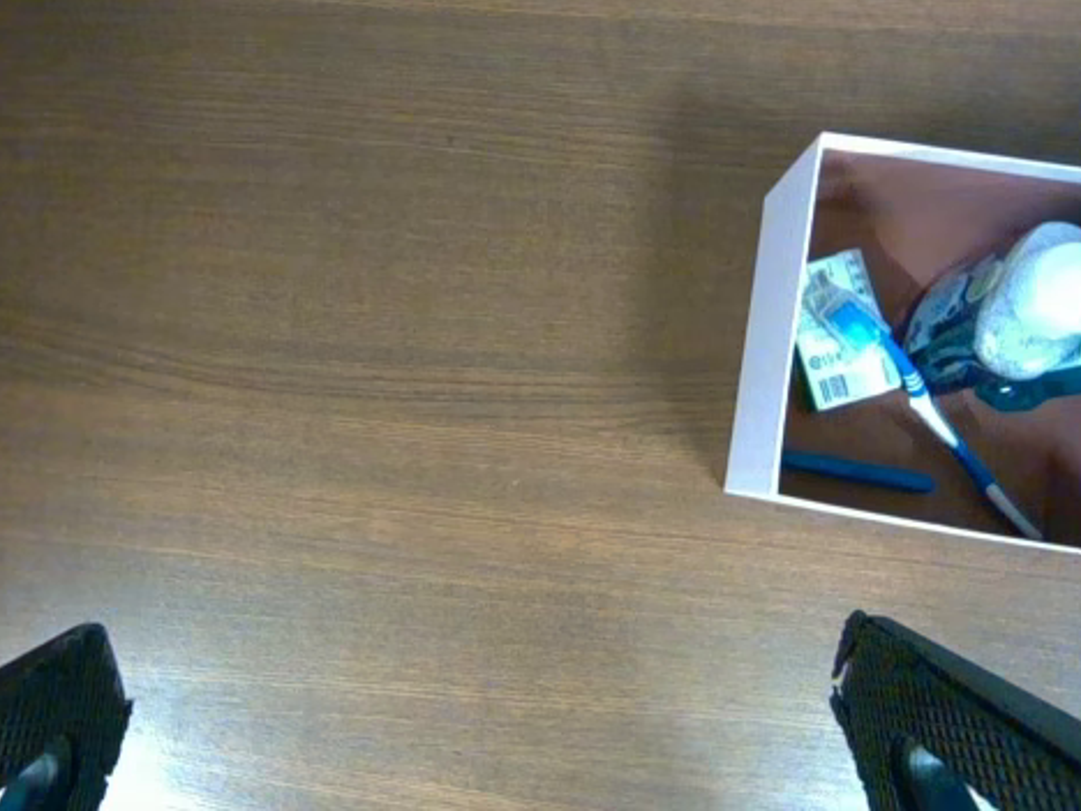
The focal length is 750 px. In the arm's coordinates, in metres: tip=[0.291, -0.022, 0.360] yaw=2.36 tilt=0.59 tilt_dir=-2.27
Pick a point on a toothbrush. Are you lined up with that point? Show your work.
Toothbrush: pixel (853, 324)
Spot straight below the gripper: (522, 529)
Gap right in the picture ≈ 0.187 m
Gap up in the picture ≈ 0.117 m
Picture right, in the arm's axes = (cos(yaw), sin(yaw)) = (cos(2.36), sin(2.36)) = (-0.710, 0.704)
Picture up, in the arm's axes = (-sin(yaw), cos(yaw)) = (-0.704, -0.710)
Move = gap right · picture right + gap up · picture up = 0.187 · (-0.710, 0.704) + 0.117 · (-0.704, -0.710) = (-0.215, 0.049) m
Goal = tip + move = (0.291, -0.022) + (-0.215, 0.049) = (0.076, 0.027) m
Distance to move = √((-0.215)² + 0.049²) = 0.221 m
Lined up (within 0.02 m)? 0.221 ≥ 0.02, so no
